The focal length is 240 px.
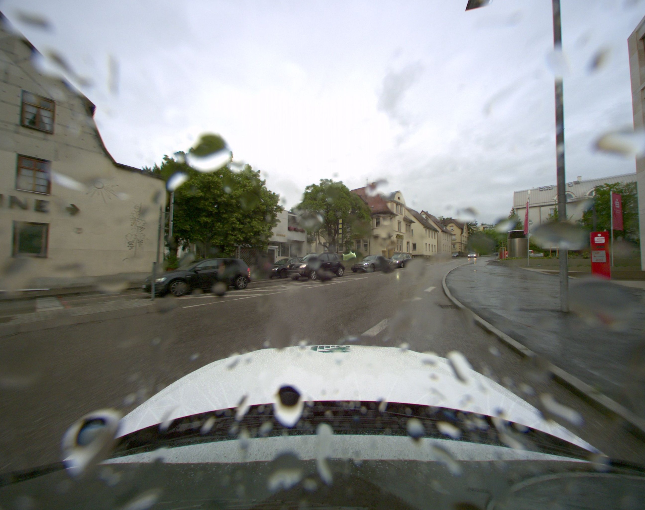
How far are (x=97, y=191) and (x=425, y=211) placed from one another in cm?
6547

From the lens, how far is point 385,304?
23.2 feet

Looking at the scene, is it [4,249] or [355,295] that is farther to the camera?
[4,249]

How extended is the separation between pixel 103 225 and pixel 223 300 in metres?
10.8

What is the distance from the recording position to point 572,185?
161ft

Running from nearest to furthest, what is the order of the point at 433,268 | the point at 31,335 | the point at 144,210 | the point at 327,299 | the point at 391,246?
the point at 31,335, the point at 327,299, the point at 144,210, the point at 433,268, the point at 391,246

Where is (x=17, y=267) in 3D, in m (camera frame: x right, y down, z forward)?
(-14.02, 0.62, 10.92)

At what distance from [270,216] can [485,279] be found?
1643 cm

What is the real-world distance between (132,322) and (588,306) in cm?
1067

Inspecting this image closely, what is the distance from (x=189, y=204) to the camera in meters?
18.2

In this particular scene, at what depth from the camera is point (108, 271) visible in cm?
1328

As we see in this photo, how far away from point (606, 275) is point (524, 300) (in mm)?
11503

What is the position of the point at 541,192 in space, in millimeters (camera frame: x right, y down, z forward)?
(45711, -12758, 51517)

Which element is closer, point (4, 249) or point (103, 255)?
point (4, 249)

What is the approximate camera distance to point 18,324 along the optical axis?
4.73 m

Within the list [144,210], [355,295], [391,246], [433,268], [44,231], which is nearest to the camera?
[355,295]

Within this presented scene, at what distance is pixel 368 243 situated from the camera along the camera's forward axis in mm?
40050

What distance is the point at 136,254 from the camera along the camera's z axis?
14.2 metres

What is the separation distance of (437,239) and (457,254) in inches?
793

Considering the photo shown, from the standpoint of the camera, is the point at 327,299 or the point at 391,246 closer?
the point at 327,299

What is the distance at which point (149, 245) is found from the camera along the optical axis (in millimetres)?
14701

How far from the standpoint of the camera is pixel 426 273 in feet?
54.2

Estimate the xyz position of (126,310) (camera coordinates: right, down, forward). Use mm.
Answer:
(-4880, 1376, 5879)
